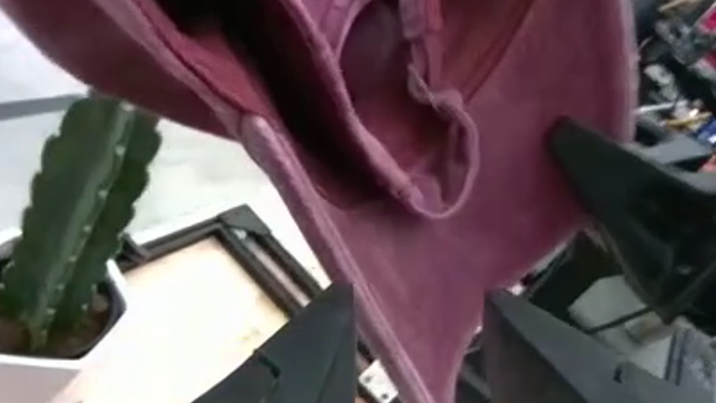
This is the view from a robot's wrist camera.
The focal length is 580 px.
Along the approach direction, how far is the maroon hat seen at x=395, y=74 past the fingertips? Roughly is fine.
10 cm
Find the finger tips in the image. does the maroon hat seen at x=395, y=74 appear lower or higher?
higher
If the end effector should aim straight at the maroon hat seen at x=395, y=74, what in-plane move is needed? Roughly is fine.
0 cm to the left, 3 cm up
